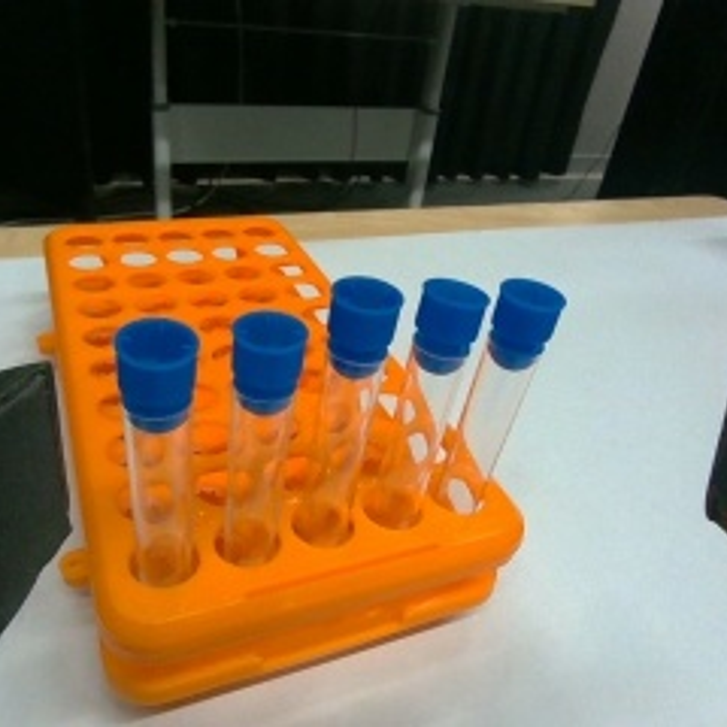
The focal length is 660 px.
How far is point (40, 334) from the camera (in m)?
0.309
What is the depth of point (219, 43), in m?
1.769
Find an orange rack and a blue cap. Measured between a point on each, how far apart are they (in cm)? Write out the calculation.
Orange rack: pixel (204, 634), depth ≈ 16.2 cm
Blue cap: pixel (156, 340), depth ≈ 13.2 cm
Gap across the image ≈ 7.2 cm
Depth gap = 16.2 − 13.2 = 3.0 cm
Straight-line distance = √(gap across the image² + depth gap²) = √(7.2² + 3.0²) = 7.8 cm
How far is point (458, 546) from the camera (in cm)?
19.0
